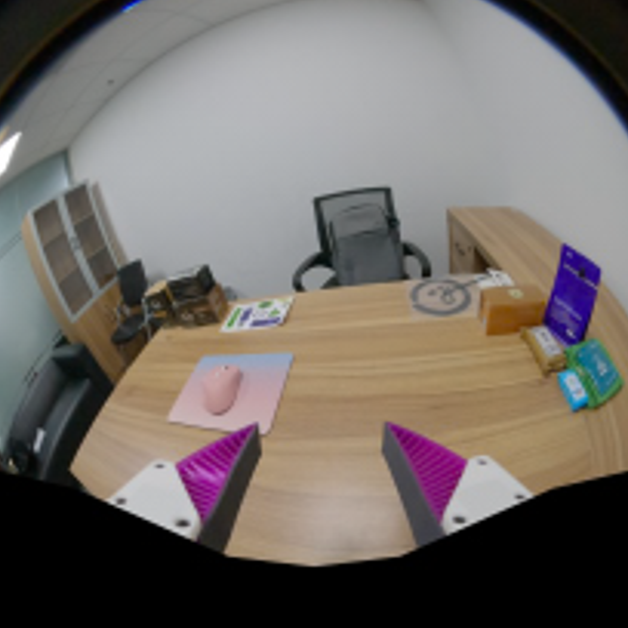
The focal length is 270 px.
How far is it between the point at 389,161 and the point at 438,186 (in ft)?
1.162

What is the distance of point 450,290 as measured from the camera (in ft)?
2.050

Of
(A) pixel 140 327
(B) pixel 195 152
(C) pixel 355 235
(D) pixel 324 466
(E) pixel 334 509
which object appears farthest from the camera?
(A) pixel 140 327

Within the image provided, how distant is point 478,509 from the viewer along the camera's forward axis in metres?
0.056

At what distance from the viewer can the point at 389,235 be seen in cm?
120.6

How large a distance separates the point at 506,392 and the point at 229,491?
1.481 feet

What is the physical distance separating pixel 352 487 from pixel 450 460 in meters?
0.278

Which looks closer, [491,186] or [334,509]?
[334,509]

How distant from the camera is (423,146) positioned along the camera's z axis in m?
1.332

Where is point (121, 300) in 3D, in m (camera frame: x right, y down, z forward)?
(-1.876, -0.153, 2.131)

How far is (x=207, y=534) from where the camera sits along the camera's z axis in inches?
2.35

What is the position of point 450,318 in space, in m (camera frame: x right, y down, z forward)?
(0.306, 0.008, 0.548)

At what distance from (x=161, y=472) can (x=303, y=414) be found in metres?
0.381

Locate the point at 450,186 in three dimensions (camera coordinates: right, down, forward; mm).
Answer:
(882, -834, 1434)

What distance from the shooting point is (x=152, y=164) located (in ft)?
5.434

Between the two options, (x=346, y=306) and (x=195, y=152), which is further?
(x=195, y=152)

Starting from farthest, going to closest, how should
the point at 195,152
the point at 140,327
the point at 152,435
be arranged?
the point at 140,327, the point at 195,152, the point at 152,435

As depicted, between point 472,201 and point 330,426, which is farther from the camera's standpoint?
point 472,201

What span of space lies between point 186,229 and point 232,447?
2234mm

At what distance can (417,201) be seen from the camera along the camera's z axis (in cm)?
155.4

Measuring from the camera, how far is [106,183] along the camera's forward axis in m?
1.767

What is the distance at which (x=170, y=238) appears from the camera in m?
2.031

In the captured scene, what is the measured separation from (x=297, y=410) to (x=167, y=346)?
536 millimetres
